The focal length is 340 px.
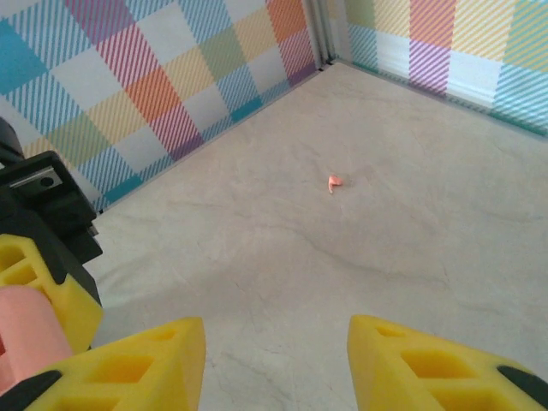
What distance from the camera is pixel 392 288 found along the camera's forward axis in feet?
1.356

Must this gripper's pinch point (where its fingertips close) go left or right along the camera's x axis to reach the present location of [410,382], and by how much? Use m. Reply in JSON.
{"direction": "right", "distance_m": 0.023}

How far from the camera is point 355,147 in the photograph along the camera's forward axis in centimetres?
58.9

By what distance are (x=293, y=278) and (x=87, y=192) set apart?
52.7cm

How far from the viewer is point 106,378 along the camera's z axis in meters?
0.070

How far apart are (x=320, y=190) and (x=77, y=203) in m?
0.414

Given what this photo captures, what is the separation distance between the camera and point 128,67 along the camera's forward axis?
0.643 metres

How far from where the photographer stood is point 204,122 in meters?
0.793

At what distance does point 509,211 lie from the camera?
430mm

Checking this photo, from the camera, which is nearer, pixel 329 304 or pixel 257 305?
pixel 329 304

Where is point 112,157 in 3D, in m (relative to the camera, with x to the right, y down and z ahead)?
(-0.340, -0.105, 0.724)

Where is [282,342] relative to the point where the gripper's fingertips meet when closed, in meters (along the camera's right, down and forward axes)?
(0.013, 0.132, 0.320)

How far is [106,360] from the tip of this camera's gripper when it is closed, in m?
0.043

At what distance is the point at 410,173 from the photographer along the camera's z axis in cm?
51.8

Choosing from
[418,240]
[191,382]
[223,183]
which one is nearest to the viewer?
[191,382]

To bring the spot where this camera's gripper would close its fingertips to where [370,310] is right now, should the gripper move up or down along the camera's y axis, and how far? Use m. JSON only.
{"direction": "down", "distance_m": 0.090}

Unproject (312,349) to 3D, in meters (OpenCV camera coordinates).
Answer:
(0.050, 0.169, 0.397)

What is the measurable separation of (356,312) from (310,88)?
0.525 metres

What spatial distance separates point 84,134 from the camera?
26.28 inches

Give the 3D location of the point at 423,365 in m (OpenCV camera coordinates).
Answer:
(0.033, 0.034, 0.071)

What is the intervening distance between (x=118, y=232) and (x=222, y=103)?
37.3 cm

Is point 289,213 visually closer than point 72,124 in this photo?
Yes

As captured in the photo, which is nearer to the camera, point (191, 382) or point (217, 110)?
point (191, 382)

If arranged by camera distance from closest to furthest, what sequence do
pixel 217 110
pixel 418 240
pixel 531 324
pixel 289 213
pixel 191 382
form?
pixel 191 382, pixel 531 324, pixel 418 240, pixel 289 213, pixel 217 110

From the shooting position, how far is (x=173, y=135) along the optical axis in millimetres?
768

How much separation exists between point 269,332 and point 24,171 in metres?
0.335

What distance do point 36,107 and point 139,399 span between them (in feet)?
2.322
